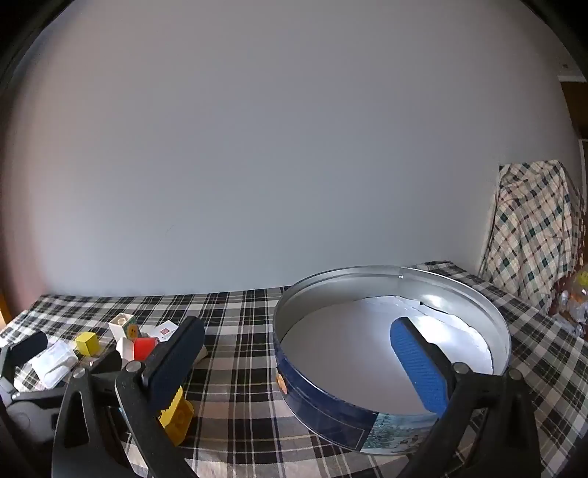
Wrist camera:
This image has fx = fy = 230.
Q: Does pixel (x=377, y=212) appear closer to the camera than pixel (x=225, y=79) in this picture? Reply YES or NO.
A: NO
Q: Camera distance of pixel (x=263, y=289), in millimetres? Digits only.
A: 422
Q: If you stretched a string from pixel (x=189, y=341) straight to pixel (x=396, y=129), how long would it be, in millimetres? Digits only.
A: 489
